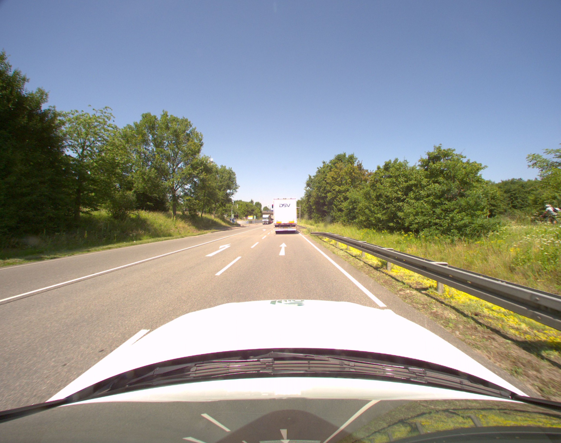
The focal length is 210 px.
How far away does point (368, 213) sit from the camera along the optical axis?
16328 mm

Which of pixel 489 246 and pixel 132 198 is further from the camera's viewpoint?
pixel 132 198

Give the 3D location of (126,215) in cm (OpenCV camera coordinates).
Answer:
(-1497, -48, 1988)

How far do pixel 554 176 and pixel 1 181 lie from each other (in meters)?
27.7

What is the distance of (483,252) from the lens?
645cm

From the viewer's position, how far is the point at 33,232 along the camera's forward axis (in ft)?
38.7

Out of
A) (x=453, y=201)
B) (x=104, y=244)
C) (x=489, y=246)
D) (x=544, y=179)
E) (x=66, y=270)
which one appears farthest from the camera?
(x=104, y=244)

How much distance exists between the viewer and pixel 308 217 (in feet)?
175

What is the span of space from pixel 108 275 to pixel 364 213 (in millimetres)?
16977

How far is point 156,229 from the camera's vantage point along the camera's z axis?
22.3 m

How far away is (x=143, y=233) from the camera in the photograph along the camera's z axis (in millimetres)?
19611

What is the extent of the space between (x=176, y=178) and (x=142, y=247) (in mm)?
17714

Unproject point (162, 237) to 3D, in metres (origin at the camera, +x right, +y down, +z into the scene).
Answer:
(-11.60, 1.61, 19.91)

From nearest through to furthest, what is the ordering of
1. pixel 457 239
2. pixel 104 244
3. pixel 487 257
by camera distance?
pixel 487 257 < pixel 457 239 < pixel 104 244

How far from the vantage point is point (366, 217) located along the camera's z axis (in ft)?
55.5

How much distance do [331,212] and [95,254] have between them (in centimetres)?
2464

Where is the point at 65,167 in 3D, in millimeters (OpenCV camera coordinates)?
(-15180, -3605, 14543)

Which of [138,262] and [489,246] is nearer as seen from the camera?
[489,246]

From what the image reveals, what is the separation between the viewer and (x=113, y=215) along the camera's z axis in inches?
782

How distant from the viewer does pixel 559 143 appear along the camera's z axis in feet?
37.0

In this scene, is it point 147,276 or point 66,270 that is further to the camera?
point 66,270

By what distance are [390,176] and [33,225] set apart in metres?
22.7

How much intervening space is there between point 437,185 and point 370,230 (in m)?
6.51
